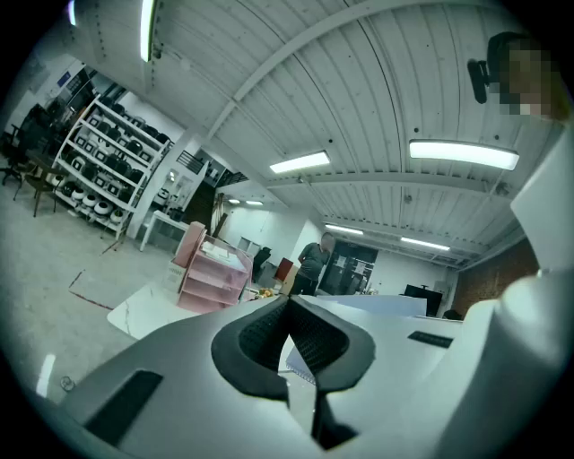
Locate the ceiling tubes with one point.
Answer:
[464, 154]

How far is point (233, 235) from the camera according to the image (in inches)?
234.43

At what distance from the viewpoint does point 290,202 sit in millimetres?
4649

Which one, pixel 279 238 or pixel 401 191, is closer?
pixel 401 191

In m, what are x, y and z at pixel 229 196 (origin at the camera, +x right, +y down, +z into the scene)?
(-2.701, -1.501, 5.911)

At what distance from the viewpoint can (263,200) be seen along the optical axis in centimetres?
513.1

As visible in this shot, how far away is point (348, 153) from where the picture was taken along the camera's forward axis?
185.3cm

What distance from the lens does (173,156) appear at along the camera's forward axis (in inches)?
85.72

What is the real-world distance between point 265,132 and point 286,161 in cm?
74.2

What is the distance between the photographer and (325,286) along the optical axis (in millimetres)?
4970

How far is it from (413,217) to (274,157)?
11.014 ft

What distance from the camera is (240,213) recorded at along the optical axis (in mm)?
6246

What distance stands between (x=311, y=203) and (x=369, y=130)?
2.83 m

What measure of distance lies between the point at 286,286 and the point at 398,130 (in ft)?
13.05

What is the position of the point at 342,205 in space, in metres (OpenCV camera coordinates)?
(1.469, -0.627, 3.460)

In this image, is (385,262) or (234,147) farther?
(385,262)

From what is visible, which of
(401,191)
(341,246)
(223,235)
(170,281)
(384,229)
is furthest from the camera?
(223,235)

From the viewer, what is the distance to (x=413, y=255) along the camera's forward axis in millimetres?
3534
